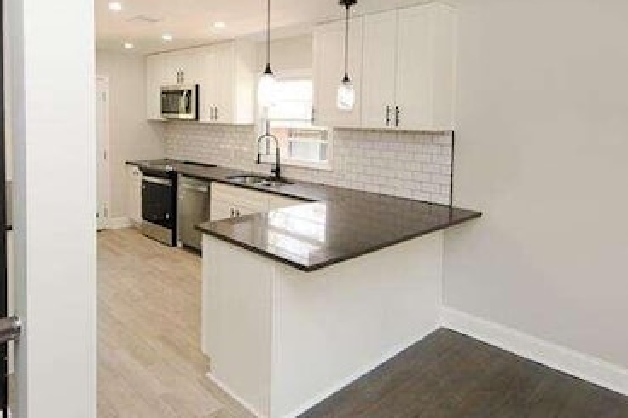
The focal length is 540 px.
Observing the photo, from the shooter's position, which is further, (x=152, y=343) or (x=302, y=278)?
(x=152, y=343)

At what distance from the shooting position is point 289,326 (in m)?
2.74

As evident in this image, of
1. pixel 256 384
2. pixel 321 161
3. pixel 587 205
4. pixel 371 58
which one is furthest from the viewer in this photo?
pixel 321 161

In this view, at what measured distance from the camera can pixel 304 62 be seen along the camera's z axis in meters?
5.35

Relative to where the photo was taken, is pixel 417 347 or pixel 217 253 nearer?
pixel 217 253

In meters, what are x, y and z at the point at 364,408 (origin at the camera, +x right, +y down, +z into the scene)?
(0.27, 1.10, 2.94)

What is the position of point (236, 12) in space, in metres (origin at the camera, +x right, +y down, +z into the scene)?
(-0.61, -1.50, 4.17)

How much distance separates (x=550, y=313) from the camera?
3588 mm

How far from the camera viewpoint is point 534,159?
3600mm

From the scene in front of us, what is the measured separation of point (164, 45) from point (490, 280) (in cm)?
447

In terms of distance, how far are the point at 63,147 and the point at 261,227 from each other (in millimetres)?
1656

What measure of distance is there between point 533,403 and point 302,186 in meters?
2.74

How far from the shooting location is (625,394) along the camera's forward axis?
128 inches

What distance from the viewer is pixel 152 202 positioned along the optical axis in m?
6.44

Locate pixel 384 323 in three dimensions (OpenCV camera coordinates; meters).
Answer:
(0.45, 0.75, 3.49)

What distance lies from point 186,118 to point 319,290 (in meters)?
4.04

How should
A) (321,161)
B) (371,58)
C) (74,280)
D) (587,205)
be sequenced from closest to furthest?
1. (74,280)
2. (587,205)
3. (371,58)
4. (321,161)

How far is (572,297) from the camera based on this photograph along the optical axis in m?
3.49

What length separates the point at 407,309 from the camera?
3744mm

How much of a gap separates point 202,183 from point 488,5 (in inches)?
129

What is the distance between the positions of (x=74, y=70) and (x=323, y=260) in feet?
4.41

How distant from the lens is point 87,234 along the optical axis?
1.62 metres

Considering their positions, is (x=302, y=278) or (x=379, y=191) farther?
(x=379, y=191)
